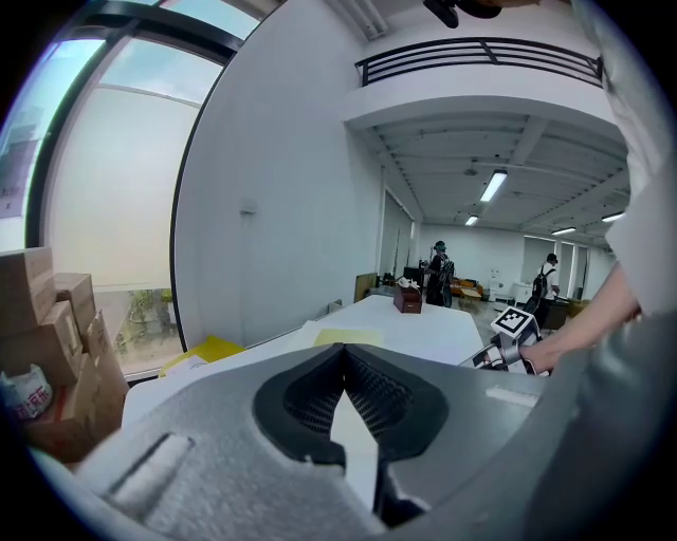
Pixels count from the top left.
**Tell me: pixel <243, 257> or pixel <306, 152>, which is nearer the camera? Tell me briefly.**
Looks like pixel <243, 257>.

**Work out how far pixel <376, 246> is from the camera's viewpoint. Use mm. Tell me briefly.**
Maybe 2408 millimetres.

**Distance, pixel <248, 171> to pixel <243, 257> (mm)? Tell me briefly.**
Best guess: 500 millimetres.

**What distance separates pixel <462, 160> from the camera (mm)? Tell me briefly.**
I'd say 1836 millimetres.

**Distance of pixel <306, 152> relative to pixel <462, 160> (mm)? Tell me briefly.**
It comes to 2413 millimetres.

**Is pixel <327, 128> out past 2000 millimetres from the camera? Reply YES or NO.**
NO.

